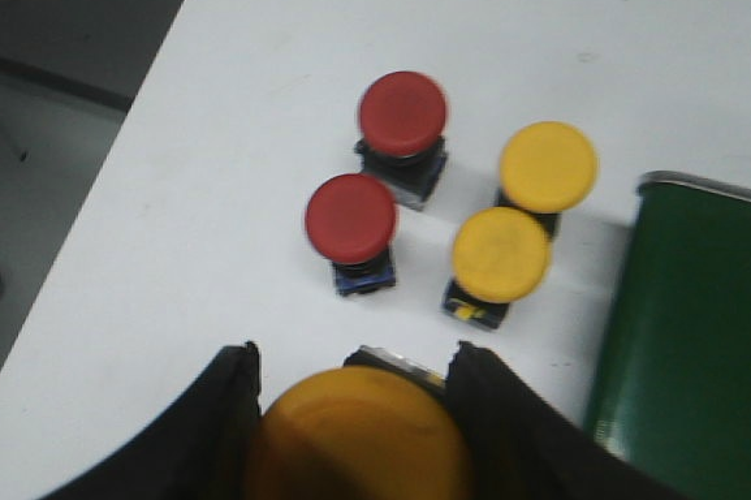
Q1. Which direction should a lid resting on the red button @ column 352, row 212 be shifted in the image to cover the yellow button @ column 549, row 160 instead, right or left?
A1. right

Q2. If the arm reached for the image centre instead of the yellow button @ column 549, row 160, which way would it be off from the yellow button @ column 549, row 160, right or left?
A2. left

